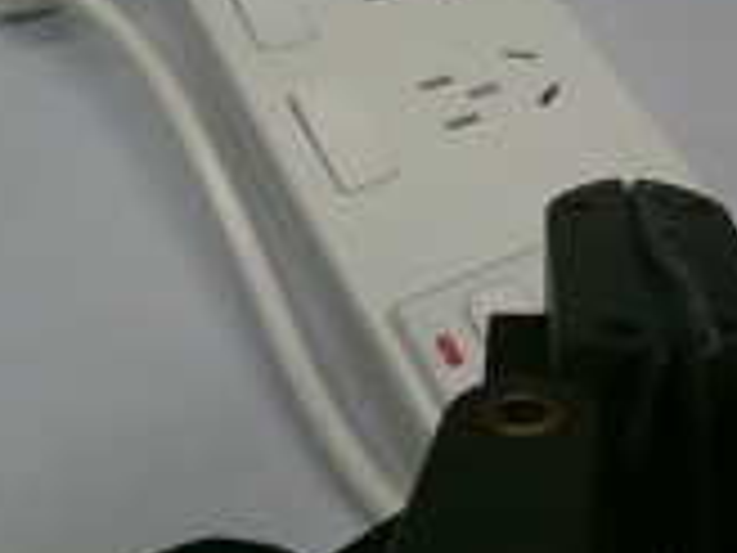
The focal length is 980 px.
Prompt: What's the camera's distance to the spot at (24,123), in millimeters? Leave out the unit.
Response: 250

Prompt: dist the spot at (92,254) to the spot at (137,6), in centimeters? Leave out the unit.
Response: 7.9

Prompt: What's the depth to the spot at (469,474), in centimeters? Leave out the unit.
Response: 6.8

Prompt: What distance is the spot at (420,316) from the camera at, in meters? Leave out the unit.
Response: 0.194

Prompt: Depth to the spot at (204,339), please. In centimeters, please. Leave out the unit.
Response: 22.0

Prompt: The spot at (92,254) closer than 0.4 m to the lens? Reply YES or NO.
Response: YES

